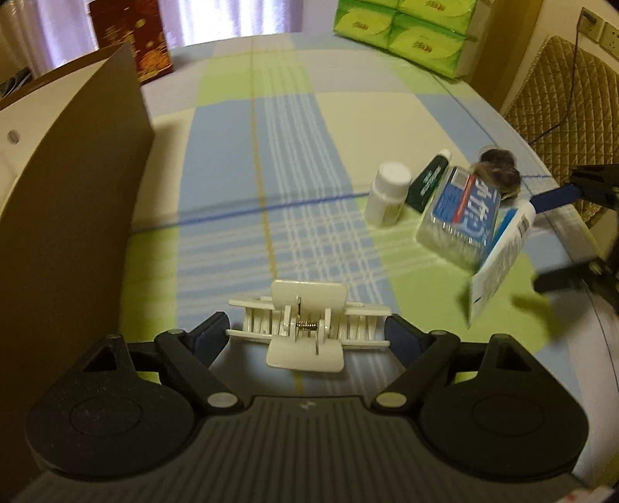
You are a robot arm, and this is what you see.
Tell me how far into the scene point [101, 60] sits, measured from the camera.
The camera sees point [101, 60] at a depth of 0.174 metres.

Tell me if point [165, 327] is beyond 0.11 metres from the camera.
yes

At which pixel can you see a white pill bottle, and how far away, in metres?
[389, 193], 0.191 metres

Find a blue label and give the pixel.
[460, 216]

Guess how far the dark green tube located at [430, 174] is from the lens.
In this image, the depth of the dark green tube located at [430, 174] is roughly 0.236 metres.

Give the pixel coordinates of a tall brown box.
[77, 193]

